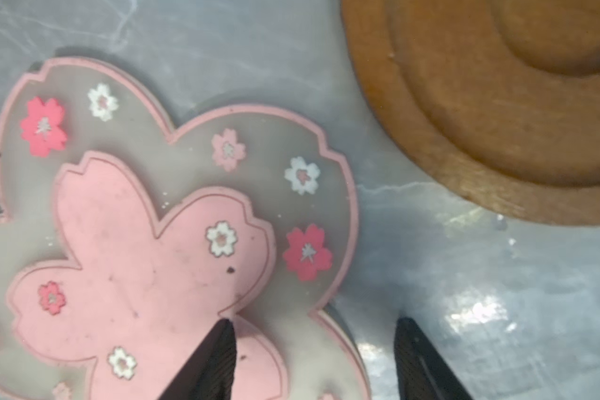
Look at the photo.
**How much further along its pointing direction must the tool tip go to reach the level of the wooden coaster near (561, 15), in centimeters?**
Approx. 1.9 centimeters.

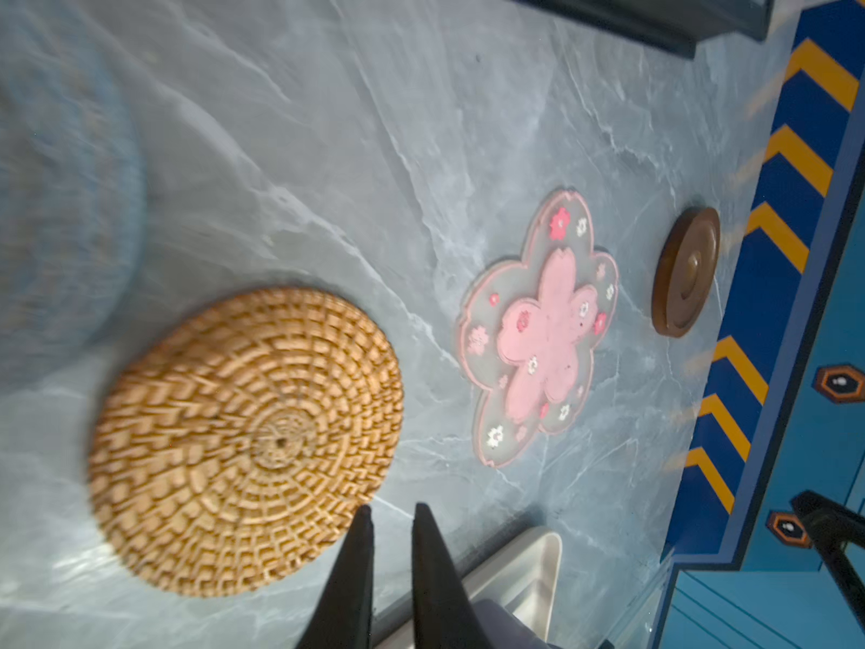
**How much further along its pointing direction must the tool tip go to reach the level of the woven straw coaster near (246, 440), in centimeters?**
Approx. 3.1 centimeters.

